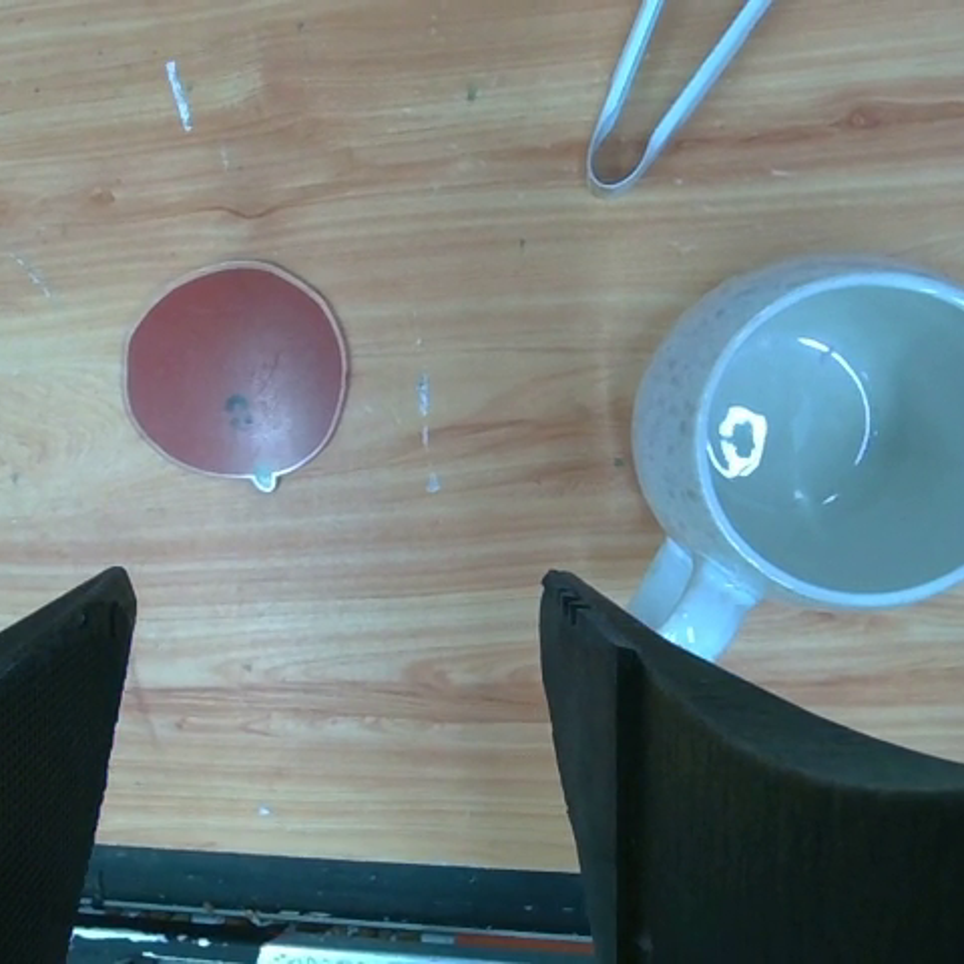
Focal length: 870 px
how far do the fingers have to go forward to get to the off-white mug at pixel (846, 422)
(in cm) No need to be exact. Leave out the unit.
11
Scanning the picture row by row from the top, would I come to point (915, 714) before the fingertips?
no
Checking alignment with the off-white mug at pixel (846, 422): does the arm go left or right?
right
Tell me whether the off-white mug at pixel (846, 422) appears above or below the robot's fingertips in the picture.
above
